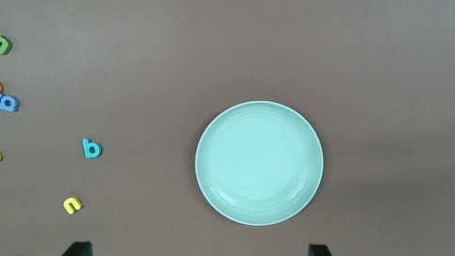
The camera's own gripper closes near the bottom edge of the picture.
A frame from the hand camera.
27 centimetres forward along the gripper axis — would that still leave it short of the green plate seen at <259, 162>? Write 1 for yes and 0 for no. -> 1
to reach the green plate seen at <259, 162> do the jaws go right? Write 1 for yes and 0 for no. -> 1
